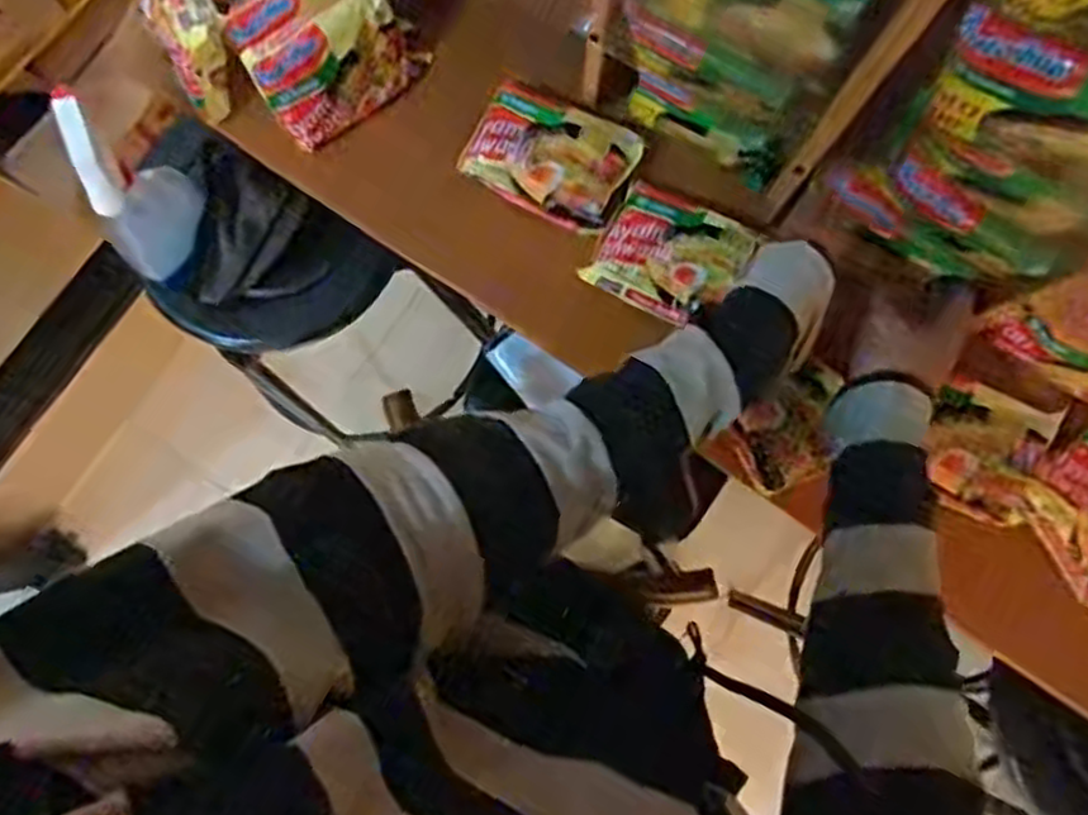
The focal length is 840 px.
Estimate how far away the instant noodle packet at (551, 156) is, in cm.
66.5
